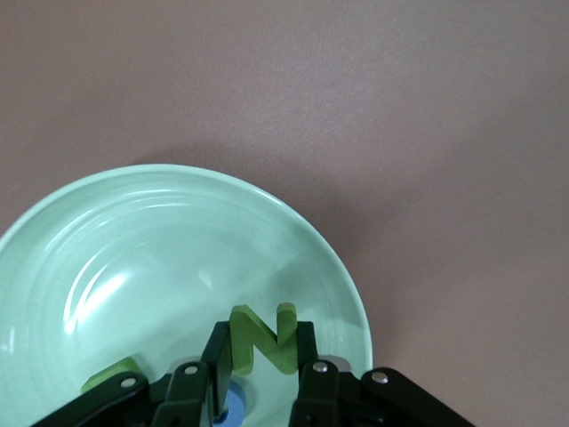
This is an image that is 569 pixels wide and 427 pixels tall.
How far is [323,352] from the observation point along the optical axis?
182 mm

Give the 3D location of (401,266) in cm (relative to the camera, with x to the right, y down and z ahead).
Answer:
(6.2, 2.8, 18.5)

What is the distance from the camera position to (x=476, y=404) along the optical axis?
19.6cm

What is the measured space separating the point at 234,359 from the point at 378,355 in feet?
0.284

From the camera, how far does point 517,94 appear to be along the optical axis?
0.565 feet

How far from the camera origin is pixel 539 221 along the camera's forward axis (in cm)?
18.1

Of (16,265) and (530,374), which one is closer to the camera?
(16,265)

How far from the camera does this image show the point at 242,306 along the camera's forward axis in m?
0.152

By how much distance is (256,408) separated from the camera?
191 millimetres

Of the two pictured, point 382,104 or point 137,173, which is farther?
point 382,104

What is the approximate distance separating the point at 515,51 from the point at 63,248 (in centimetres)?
25.0

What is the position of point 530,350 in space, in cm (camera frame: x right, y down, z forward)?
(13.7, 7.6, 19.1)

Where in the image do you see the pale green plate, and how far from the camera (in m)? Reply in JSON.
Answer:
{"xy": [133, 258], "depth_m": 0.181}

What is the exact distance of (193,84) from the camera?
0.566ft

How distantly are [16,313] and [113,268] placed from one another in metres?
0.052

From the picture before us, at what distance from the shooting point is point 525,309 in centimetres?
18.8

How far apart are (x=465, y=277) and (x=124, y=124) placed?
0.198 meters
